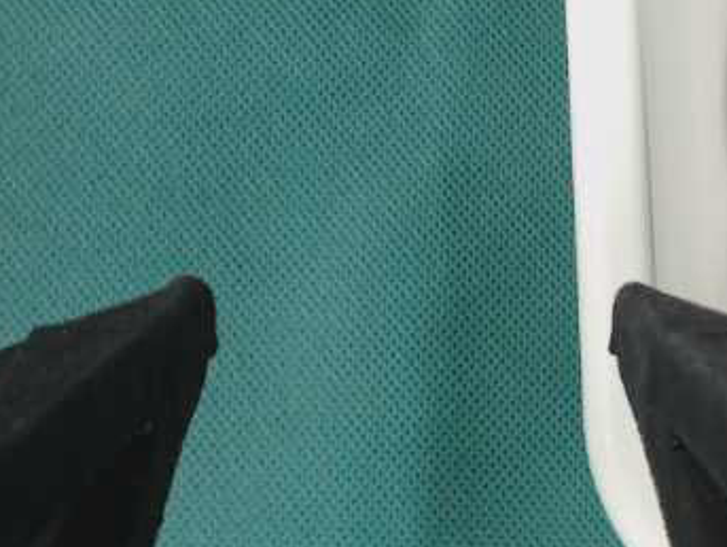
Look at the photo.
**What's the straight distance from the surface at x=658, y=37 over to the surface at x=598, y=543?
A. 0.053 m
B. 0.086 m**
B.

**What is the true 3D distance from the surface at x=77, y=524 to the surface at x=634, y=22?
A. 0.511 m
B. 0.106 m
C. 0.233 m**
B.

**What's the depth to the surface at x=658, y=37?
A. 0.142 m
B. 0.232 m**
B.

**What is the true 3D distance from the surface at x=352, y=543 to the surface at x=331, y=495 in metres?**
0.008 m

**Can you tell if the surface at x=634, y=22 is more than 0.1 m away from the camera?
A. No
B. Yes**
B.

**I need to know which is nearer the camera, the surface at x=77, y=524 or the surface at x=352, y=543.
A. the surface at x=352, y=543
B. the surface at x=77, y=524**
B.

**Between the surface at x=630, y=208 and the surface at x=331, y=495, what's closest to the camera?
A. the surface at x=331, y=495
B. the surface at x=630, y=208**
B.

